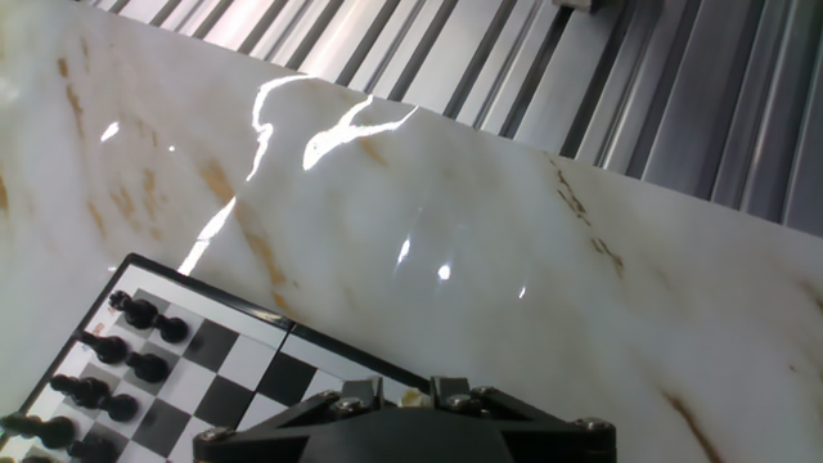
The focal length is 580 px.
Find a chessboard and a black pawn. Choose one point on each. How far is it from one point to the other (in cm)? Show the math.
Chessboard: at (250, 362), depth ≈ 29.7 cm
Black pawn: at (149, 365), depth ≈ 29.5 cm
Difference in the image plane ≈ 5.0 cm
Depth difference = 29.7 - 29.5 = 0.2 cm
Distance = sqrt(difference in the image plane^2 + depth difference^2) = sqrt(5.0^2 + 0.2^2) = 5.0 cm
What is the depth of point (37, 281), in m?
0.345
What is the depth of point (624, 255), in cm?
32.3
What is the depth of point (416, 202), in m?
0.348
